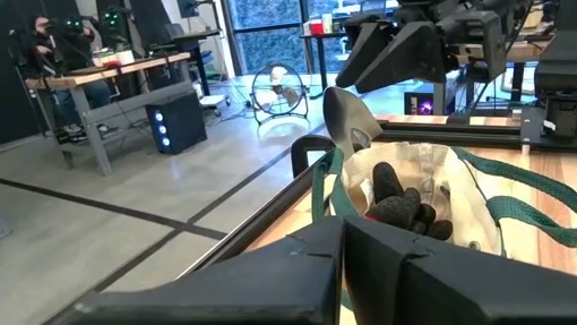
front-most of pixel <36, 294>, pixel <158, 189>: pixel <36, 294>
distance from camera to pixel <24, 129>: 4.58 m
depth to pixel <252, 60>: 5.66 m
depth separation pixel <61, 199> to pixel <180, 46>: 1.19 m
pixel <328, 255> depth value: 0.07 m
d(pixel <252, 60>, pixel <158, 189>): 3.24 m
